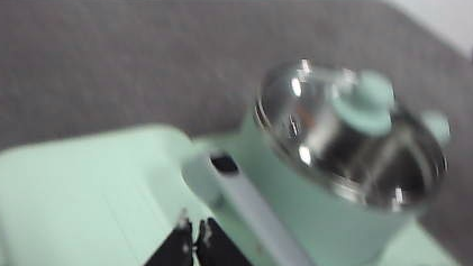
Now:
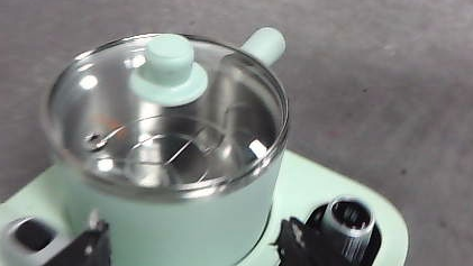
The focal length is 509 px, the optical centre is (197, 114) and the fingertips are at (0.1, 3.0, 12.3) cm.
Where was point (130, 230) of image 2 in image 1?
[287, 195]
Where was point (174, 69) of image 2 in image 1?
[374, 104]
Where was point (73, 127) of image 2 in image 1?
[274, 108]
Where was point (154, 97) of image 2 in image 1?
[347, 118]
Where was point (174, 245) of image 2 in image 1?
[308, 226]
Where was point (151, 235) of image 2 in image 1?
[298, 206]
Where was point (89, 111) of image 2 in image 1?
[292, 103]
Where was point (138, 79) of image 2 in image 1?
[339, 100]
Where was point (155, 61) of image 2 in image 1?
[362, 91]
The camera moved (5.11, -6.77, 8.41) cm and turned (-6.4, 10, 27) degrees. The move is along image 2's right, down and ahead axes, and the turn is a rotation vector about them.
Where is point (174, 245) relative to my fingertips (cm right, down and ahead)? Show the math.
In image 1: (308, 226)
Lens distortion: small
Without the rotation = (308, 226) rotated by (6.4, -10, -27) degrees = (244, 128)
Shift in y = 128 - 245 = -117 px
Pixels from centre = 128 - 114 = 14 px
Depth = (focal length * move down - pixels from centre * move ahead) / shift = (509 * (-6.77) - 14 * 8.41) / (-117) = (-3445.93 - 117.74) / (-117) = -3563.67 / (-117) = 30.5 cm
Right of the camera = (x - centre x) * depth / focal length = (174 - 197) * 30.5 / 509 = -1.4 cm
Down from the camera = (y - centre y) * depth / focal length = (245 - 114) * 30.5 / 509 = 7.8 cm
From the fingertips = (right, down, depth) - fingertips = (-1.4, 7.8, 30.5) - (0.1, 3.0, 12.3) = (-1.5, 4.8, 18.2) cm
Between the fingers? no
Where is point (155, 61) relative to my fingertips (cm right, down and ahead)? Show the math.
In image 1: (362, 91)
Lens distortion: small
Without the rotation = (362, 91) rotated by (6.4, -10, -27) degrees = (233, -14)
Shift in x = 233 - 155 = 78 px
Pixels from centre = 233 - 197 = 36 px
Depth = (focal length * move right - pixels from centre * move ahead) / shift = (509 * 5.11 - 36 * 8.41) / 78 = (2600.99 - 302.76) / 78 = 2298.23 / 78 = 29.5 cm
Right of the camera = (x - centre x) * depth / focal length = (155 - 197) * 29.5 / 509 = -2.4 cm
Down from the camera = (y - centre y) * depth / focal length = (61 - 114) * 29.5 / 509 = -3.1 cm
From the fingertips = (right, down, depth) - fingertips = (-2.4, -3.1, 29.5) - (0.1, 3.0, 12.3) = (-2.5, -6.1, 17.2) cm
Between the fingers? no
